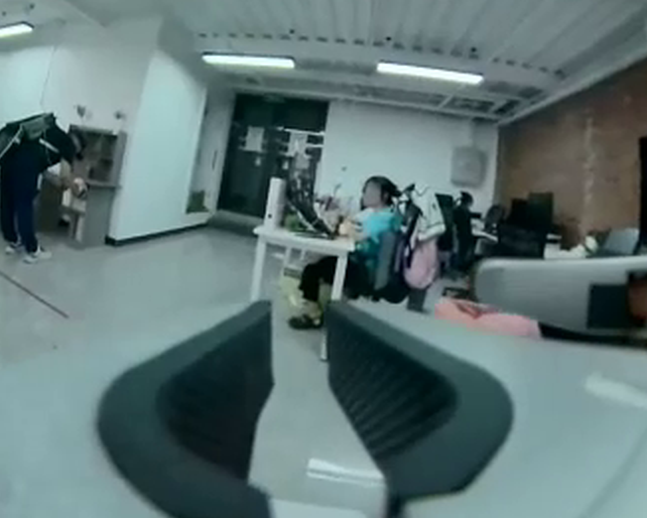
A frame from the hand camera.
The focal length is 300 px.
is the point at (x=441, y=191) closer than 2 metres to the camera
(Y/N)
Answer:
N
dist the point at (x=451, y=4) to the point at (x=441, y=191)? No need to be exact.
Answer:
Around 3.0 metres
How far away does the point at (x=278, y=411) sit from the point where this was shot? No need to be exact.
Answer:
Around 1.5 metres
